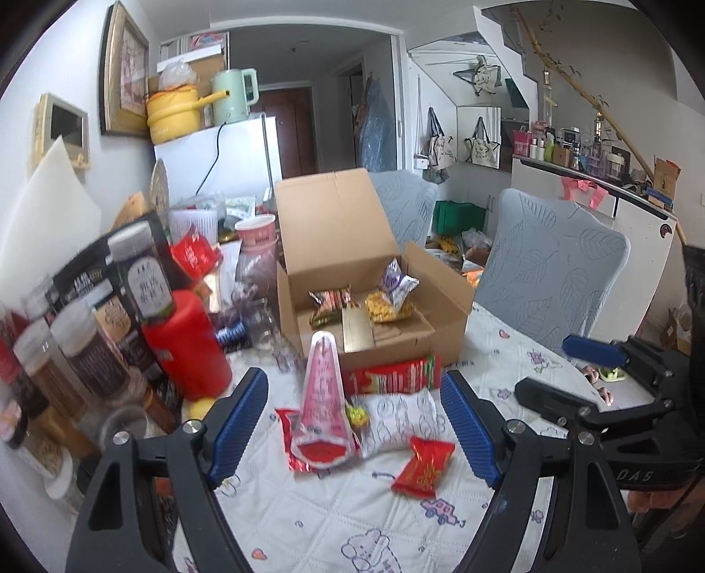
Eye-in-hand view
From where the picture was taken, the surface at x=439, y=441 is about 261 millimeters away.
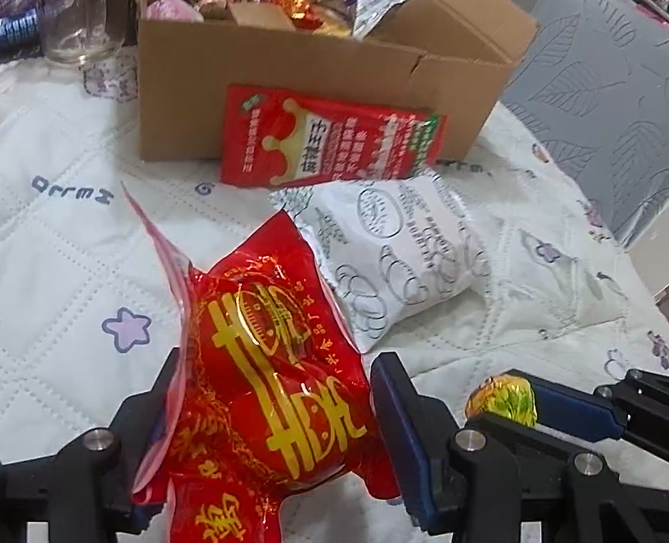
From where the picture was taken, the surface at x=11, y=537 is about 51 millimeters away.
